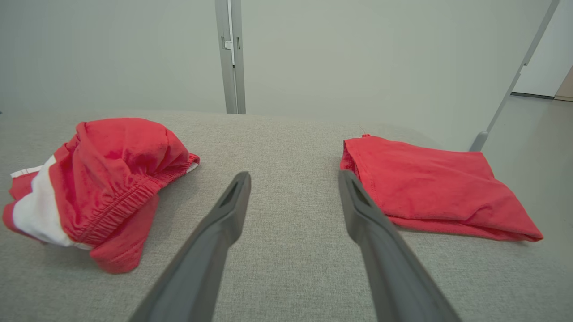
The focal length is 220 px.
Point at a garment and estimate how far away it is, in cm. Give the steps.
Pixel: (112, 179)
Endpoints: (59, 245), (135, 118)
Apparent size = √((135 - 59)² + (245 - 118)²) = 148 px
Real size ≈ 12.9 cm
Depth = focal length × real size / apparent size = 220 × 12.9 / 148 = 19.2 cm
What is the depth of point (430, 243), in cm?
23.5
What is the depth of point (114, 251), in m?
0.185
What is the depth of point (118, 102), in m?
0.841
